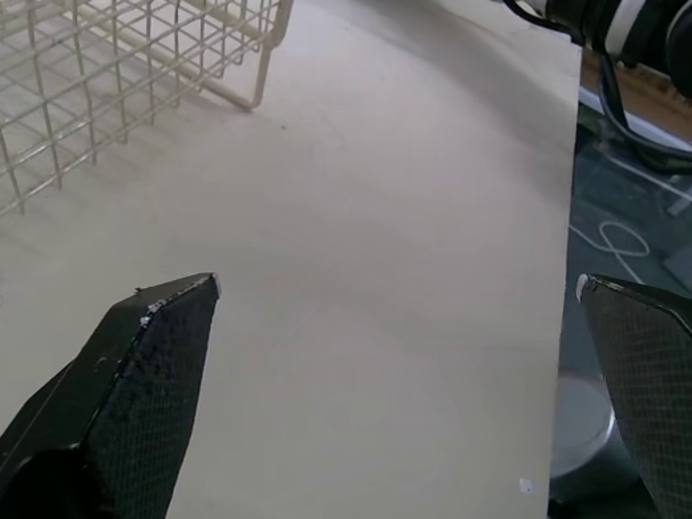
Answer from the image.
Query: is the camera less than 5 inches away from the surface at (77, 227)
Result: No.
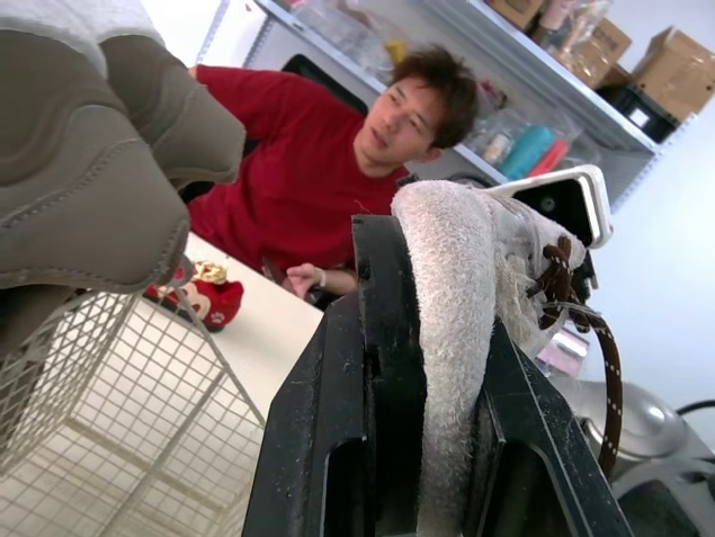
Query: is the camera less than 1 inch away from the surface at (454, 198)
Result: No.
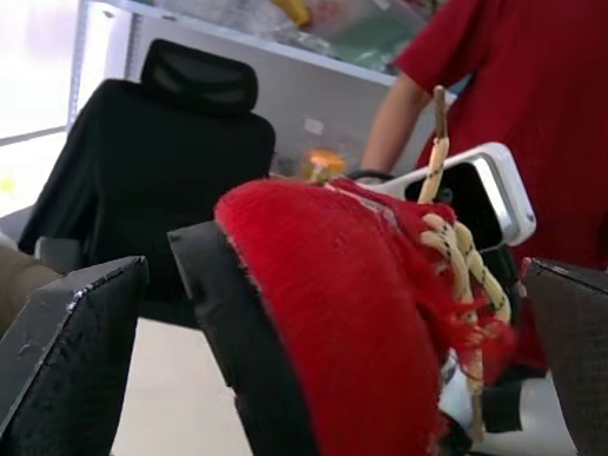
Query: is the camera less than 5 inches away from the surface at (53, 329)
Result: Yes.
